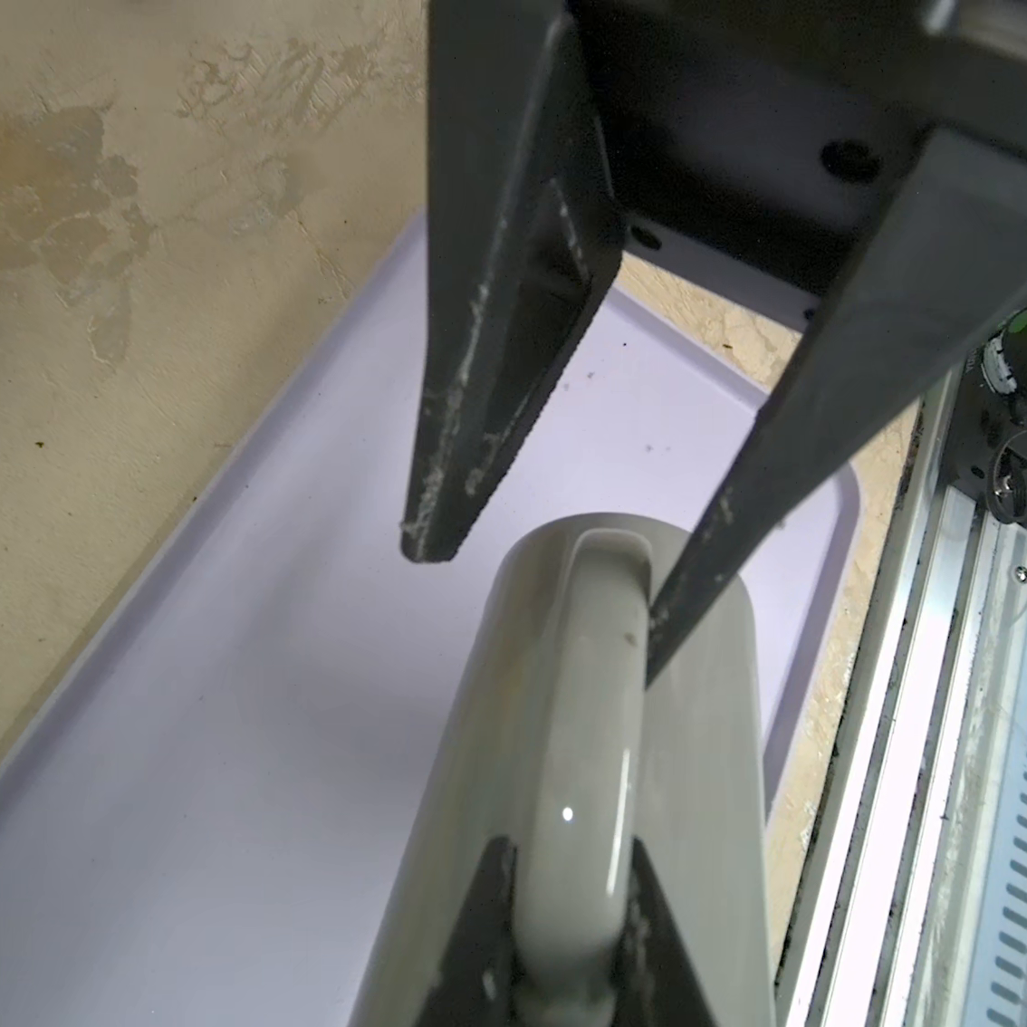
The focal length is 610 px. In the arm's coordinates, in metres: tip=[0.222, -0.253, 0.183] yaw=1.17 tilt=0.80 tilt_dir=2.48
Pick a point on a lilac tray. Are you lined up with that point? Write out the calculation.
Lilac tray: at (131, 930)
Spot straight below the gripper: (582, 871)
Offset right in the picture: about -0.113 m
Offset up in the picture: about -0.041 m
Picture right, in the arm's axes = (cos(yaw), sin(yaw)) = (cos(1.17), sin(1.17)) = (0.390, 0.921)
Picture up, in the arm's axes = (-sin(yaw), cos(yaw)) = (-0.921, 0.390)
Move = offset right * picture right + offset up * picture up = -0.113 * (0.390, 0.921) + (-0.041) * (-0.921, 0.390) = (-0.006, -0.120) m
New position = tip + move = (0.222, -0.253) + (-0.006, -0.120) = (0.216, -0.373) m
Distance to move = sqrt((-0.006)^2 + (-0.120)^2) = 0.120 m
Lined up (within 0.02 m)? 0.120 >= 0.02, so no
